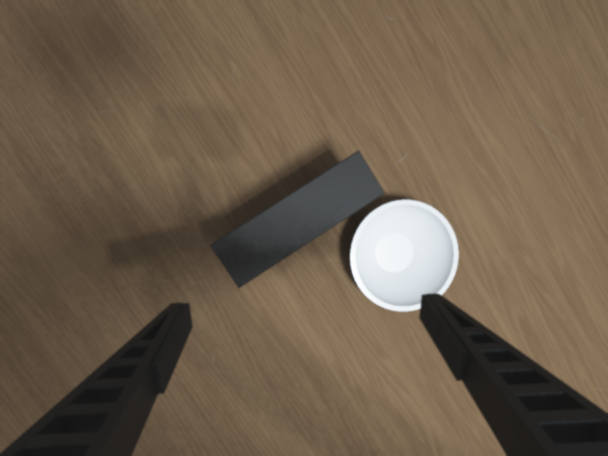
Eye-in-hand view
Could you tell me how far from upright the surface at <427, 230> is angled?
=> about 47 deg
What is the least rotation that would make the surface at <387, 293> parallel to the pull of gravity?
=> about 44 deg
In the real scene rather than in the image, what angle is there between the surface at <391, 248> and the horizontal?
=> about 0 deg
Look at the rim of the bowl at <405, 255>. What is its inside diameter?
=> about 3 inches
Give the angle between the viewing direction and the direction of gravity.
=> about 6 deg
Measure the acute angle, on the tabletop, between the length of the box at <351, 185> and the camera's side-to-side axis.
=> about 33 deg
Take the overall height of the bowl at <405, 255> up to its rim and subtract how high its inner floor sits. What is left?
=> about 1 inch
